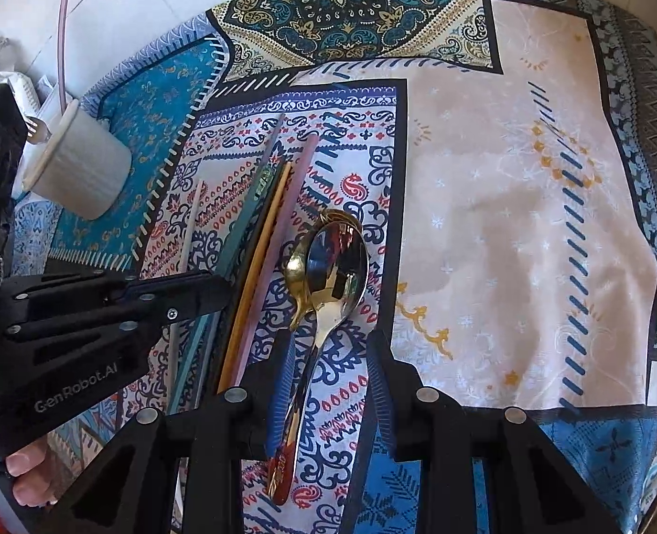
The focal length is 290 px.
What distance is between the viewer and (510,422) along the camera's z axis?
60mm

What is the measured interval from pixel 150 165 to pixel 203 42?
0.144 meters

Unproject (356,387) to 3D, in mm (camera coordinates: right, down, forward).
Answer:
(12, 54, 123)

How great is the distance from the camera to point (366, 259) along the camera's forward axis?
0.130 m

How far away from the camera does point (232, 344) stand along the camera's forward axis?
0.145 metres

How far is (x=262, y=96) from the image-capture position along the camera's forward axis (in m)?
0.200

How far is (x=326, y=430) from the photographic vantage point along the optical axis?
12.1cm

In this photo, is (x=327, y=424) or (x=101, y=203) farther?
(x=101, y=203)

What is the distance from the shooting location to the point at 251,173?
177 millimetres

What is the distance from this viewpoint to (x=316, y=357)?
0.131 metres

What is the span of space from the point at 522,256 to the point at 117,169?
0.311 meters

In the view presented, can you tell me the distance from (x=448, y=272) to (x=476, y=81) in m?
0.139

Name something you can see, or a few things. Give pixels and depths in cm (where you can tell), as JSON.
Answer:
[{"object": "gold spoon", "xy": [295, 272], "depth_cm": 13.3}, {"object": "fork", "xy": [37, 128]}, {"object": "pink chopstick", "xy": [63, 47]}, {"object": "silver spoon", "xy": [336, 267], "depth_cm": 12.6}, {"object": "white cup", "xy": [82, 171], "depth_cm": 17.4}]

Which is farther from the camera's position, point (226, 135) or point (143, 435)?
point (226, 135)

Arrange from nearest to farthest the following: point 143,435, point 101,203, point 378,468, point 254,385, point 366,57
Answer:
point 143,435 → point 254,385 → point 378,468 → point 366,57 → point 101,203

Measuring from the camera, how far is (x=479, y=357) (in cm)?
11.4

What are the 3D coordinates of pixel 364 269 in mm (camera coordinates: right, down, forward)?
(16, 1, 128)

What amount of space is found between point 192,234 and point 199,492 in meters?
0.163
